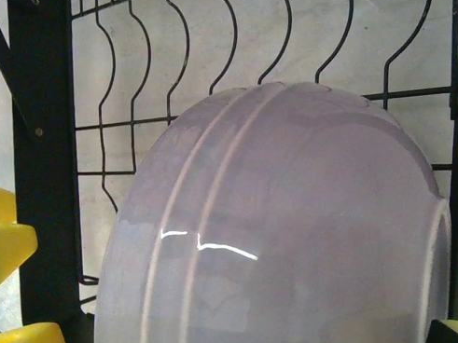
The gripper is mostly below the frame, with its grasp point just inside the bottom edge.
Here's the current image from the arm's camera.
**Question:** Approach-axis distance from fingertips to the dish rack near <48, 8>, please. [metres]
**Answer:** About 0.223 m

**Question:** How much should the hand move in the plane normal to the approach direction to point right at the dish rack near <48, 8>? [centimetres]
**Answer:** Left 13.8 cm, up 8.3 cm

